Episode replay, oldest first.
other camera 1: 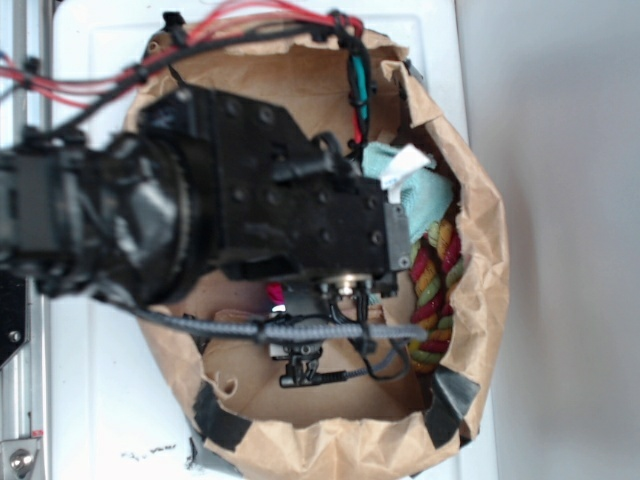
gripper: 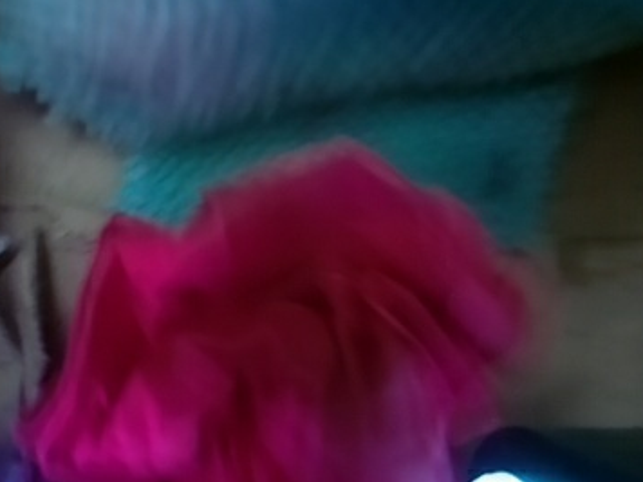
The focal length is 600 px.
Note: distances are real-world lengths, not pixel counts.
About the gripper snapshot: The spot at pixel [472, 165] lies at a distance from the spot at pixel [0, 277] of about seventy-eight millimetres.
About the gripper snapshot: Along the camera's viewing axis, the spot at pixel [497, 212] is one hundred one millimetres out.
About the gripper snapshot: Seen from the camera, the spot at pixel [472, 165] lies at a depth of one hundred millimetres.
